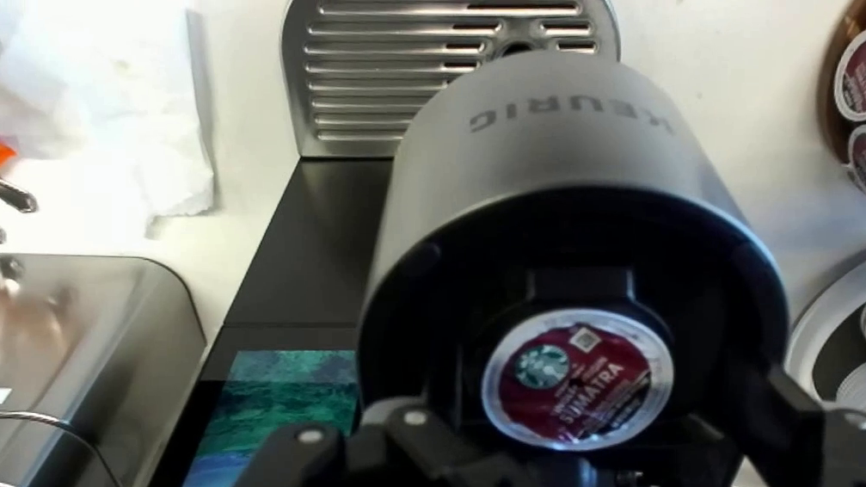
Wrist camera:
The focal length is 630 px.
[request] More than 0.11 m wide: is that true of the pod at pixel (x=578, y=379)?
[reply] Nope
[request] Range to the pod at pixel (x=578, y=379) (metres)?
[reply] About 0.171 m from the camera.
